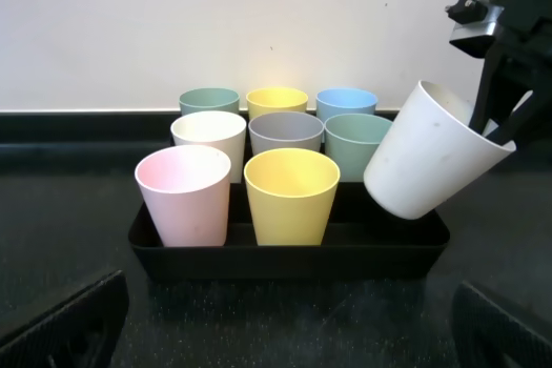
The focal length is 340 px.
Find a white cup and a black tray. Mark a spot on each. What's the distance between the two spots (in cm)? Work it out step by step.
White cup: at (434, 152), depth ≈ 20.8 cm
Black tray: at (289, 259), depth ≈ 27.0 cm
Difference in the image plane ≈ 11.5 cm
Depth difference = 27.0 - 20.8 = 6.2 cm
Total distance = √(difference in the image plane² + depth difference²) = √(11.5² + 6.2²) = 13.1 cm
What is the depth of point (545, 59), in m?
0.178
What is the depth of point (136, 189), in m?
0.410
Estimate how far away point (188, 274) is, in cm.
28.1
